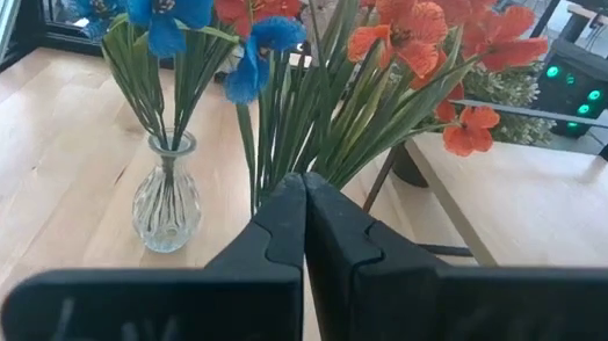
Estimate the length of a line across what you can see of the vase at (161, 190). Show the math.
Real size ≈ 5.0 cm
Edges: (137, 190), (196, 190)
Size in the image = 196 − 137 = 59 px
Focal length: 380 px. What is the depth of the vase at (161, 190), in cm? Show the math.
Depth = focal length × real size / size in the image = 380 × 5.0 / 59 = 32.2 cm
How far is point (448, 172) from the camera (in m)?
0.274
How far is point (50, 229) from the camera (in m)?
0.339
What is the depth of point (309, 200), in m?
0.087
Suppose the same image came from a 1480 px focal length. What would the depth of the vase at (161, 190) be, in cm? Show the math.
Depth = focal length × real size / size in the image = 1480 × 5.0 / 59 = 125.4 cm
